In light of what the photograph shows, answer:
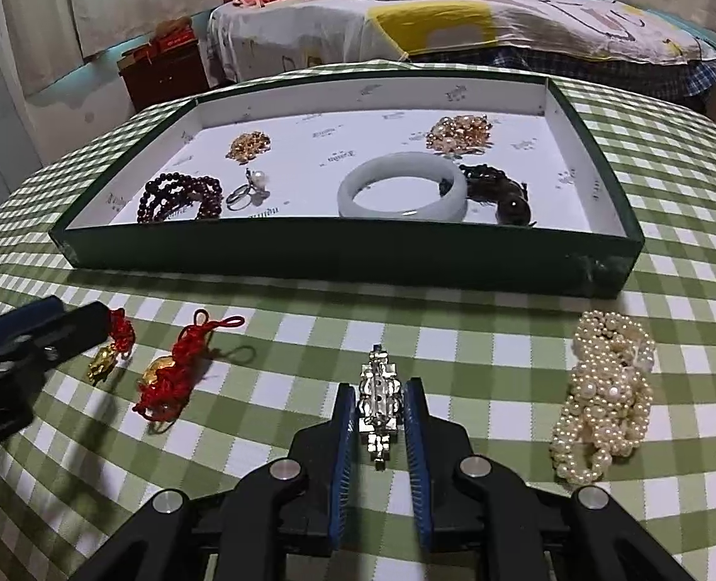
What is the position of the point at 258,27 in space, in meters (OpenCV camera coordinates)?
(-0.312, -0.800, 0.945)

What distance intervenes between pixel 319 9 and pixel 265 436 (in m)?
0.707

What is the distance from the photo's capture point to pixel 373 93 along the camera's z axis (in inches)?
11.63

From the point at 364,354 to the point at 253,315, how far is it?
5.5 cm

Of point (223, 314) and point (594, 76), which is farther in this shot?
point (594, 76)

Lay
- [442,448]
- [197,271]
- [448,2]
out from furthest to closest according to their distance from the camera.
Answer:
[448,2] > [197,271] > [442,448]

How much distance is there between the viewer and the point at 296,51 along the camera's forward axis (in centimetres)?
71.0

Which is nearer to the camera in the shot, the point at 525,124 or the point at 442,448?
the point at 442,448

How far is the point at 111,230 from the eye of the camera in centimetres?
17.4

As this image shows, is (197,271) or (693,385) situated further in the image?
(197,271)

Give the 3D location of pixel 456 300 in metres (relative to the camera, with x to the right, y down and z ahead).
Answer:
(0.040, 0.004, 0.155)

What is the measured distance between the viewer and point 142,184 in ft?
0.912

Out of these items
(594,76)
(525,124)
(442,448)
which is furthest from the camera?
(594,76)

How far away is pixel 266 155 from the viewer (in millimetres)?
270

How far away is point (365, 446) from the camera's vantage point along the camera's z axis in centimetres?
11.7

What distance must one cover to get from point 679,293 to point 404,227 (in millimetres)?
138

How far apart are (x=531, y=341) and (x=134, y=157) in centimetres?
31.1

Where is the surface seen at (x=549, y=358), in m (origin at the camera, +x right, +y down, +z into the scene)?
(0.071, 0.025, 0.129)

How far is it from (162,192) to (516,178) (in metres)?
0.227

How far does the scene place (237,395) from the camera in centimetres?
13.9

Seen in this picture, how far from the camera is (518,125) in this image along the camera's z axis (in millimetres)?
258

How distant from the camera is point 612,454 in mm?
98

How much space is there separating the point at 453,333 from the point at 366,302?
39 mm
